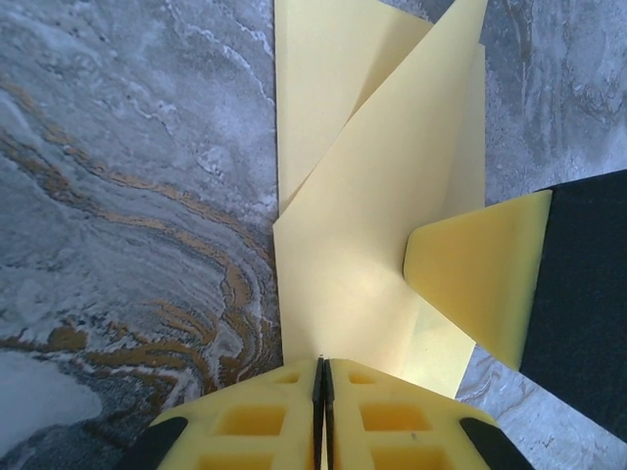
Is point <464, 340> more remote from the camera than point <177, 421>?

yes

Determine the distance from point <107, 84> to point <111, 126>. In centimeters, please. Digits only.

0.7

Camera-to-point <149, 401> range (centimeters)? Digits only.

7.2

